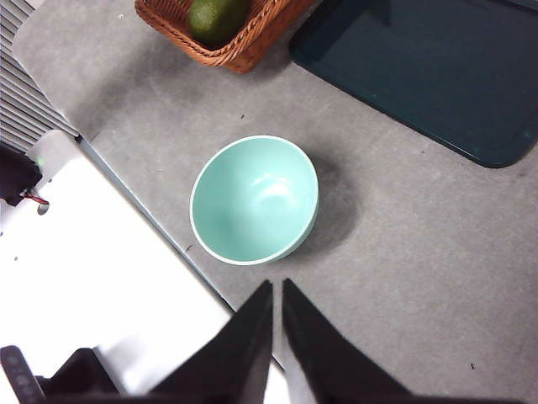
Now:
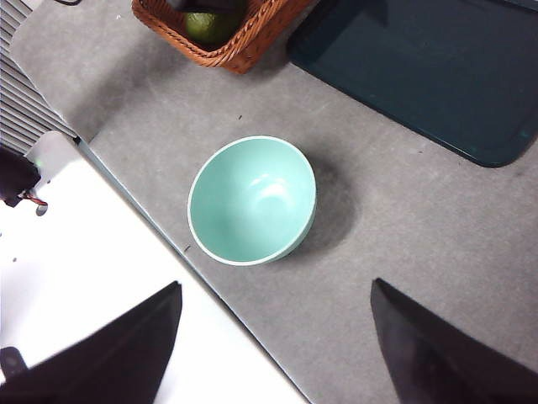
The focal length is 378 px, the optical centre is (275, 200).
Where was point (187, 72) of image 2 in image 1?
[189, 71]
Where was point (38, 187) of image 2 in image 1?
[39, 186]
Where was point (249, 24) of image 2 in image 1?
[252, 24]
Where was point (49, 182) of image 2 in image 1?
[50, 181]
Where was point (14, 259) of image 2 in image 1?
[15, 258]
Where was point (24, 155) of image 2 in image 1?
[26, 153]
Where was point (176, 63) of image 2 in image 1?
[178, 62]
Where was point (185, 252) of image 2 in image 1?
[186, 251]
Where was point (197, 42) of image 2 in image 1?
[200, 41]
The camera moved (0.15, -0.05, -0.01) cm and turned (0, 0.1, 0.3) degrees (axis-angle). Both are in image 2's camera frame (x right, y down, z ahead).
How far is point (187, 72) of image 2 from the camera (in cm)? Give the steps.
Same point in image 1: (189, 71)
Lens distortion: small
Without the rotation = (189, 71) rotated by (0, -0.1, -0.3) degrees = (188, 71)
Disparity in x = 188 - 187 = 1 px, too small to triangulate
Depth ≈ 48.8 cm
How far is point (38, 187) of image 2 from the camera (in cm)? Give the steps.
Same point in image 1: (39, 186)
Lens distortion: small
Without the rotation = (39, 186) rotated by (0, -0.1, -0.3) degrees = (38, 187)
Disparity in x = 38 - 38 = 0 px, too small to triangulate
Depth ≈ 50.6 cm
